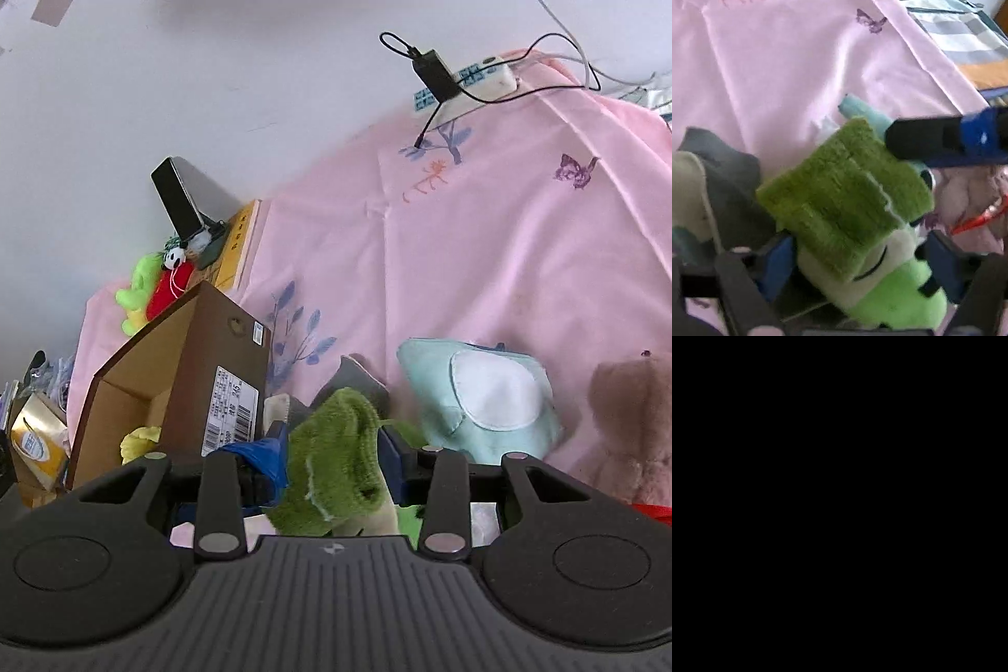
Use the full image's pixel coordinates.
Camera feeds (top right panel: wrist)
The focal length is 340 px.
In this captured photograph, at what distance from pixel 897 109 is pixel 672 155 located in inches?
9.13

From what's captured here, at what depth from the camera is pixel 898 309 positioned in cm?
17.6

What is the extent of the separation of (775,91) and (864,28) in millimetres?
170

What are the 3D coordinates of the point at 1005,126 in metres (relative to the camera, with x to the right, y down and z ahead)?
(0.057, -0.014, 0.108)

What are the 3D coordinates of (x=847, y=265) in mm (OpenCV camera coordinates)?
(3, 45, 155)

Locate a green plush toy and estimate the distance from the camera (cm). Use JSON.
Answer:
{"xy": [851, 196], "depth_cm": 15.7}

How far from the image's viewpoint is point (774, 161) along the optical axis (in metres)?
0.28

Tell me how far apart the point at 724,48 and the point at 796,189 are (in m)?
0.25

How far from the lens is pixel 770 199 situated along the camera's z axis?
0.16 meters

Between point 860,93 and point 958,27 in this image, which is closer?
point 860,93

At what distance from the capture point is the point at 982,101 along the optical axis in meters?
0.40

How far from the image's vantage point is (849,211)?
15.7 centimetres

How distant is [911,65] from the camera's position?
1.308ft

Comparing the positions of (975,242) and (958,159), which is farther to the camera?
(975,242)

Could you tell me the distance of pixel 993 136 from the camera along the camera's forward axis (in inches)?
4.56

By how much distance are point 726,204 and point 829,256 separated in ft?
0.26

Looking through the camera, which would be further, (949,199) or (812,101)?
(812,101)

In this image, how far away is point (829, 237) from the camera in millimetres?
155
